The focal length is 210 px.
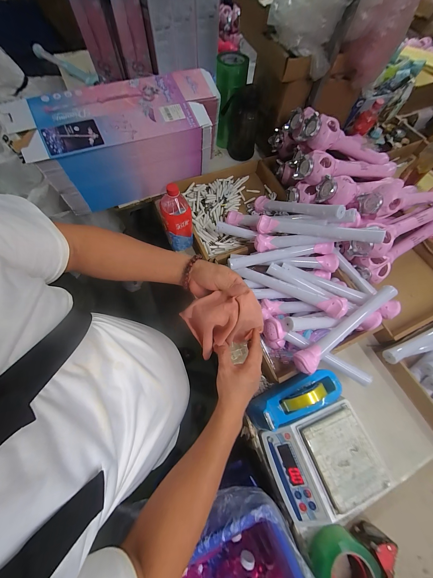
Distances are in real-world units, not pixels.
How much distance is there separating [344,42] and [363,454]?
1067mm

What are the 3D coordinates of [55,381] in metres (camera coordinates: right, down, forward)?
(-0.145, 0.083, 0.190)

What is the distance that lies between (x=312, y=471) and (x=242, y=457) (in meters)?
0.256

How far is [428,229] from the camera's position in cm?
68.7

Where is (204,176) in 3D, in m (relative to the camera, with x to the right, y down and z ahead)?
(-0.043, -0.421, 0.788)

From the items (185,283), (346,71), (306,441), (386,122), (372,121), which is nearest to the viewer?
(185,283)

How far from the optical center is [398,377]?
0.567 meters

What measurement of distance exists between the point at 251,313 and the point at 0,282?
292 millimetres

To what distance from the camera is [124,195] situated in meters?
0.732

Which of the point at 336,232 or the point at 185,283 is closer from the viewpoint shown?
the point at 185,283

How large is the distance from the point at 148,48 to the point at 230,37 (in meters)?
0.597

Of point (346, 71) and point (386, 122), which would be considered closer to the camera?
point (346, 71)

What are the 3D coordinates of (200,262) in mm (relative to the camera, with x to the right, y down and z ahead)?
(-26, -44, 360)

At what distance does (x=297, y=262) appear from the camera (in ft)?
2.017

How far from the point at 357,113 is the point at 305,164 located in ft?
1.697

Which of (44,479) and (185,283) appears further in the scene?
(185,283)

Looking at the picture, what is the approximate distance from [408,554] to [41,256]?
0.877 meters

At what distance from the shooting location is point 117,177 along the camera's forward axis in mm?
668

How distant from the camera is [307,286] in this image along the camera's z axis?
555mm

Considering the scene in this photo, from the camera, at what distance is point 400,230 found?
0.624m

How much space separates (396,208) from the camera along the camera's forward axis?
2.017ft

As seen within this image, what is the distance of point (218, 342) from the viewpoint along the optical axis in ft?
1.229

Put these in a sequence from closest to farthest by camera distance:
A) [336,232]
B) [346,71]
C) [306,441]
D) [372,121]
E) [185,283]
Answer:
[185,283] → [306,441] → [336,232] → [346,71] → [372,121]
